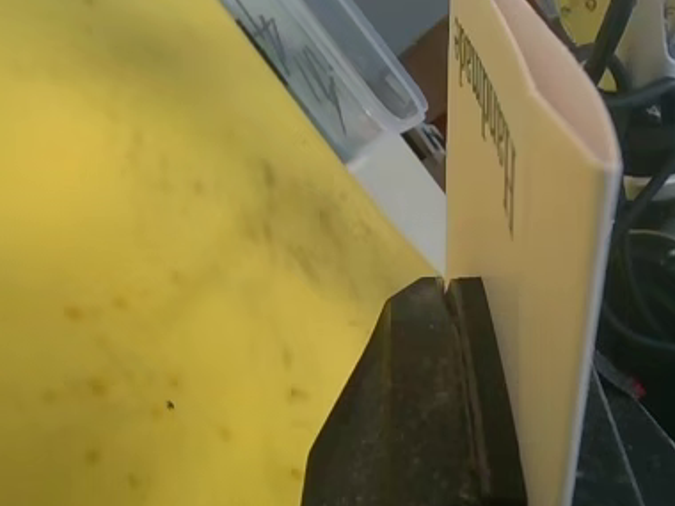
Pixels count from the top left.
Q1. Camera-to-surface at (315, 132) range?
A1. 43.8 centimetres.

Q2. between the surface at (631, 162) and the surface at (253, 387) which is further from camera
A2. The surface at (631, 162) lies farther out.

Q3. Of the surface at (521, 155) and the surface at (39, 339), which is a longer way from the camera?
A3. The surface at (39, 339) is deeper.

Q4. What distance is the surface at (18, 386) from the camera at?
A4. Somewhere near 18.5 centimetres.

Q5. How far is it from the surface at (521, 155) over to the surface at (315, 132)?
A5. That's roughly 38.2 centimetres.

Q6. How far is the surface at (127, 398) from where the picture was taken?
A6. Approximately 20.9 centimetres.

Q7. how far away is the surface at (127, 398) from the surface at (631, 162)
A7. Approximately 23.1 centimetres.

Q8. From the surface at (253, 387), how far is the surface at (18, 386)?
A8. ~8.7 centimetres

